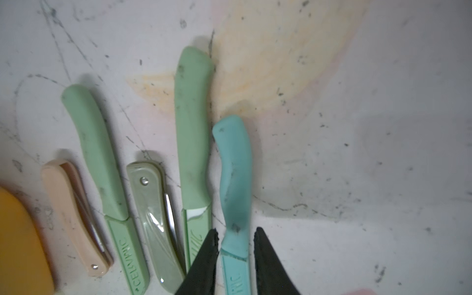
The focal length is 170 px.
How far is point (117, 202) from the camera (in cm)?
11.6
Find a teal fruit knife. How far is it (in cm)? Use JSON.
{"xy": [235, 166], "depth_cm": 8.8}
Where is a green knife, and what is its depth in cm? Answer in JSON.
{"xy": [194, 133], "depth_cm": 9.0}
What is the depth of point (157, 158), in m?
0.109
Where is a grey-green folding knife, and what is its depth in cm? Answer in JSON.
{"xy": [153, 217], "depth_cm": 11.0}
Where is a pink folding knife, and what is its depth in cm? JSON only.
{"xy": [71, 214], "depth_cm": 12.3}
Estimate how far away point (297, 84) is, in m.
0.083
